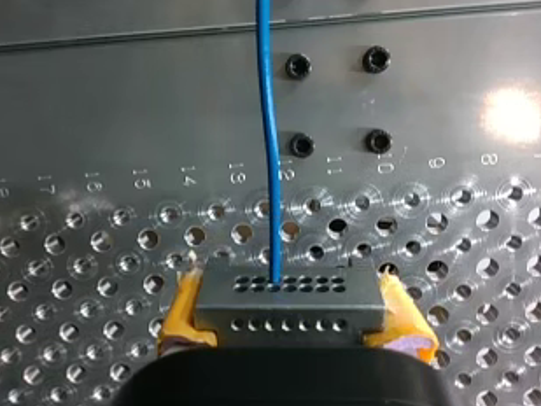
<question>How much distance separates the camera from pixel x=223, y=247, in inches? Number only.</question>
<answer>8.8</answer>
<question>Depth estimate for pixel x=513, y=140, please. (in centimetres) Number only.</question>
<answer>20.6</answer>
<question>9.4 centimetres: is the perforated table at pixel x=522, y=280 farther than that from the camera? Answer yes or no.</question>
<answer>Yes.</answer>
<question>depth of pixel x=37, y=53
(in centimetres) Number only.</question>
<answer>21.3</answer>
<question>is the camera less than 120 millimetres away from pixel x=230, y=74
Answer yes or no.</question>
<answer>No.</answer>
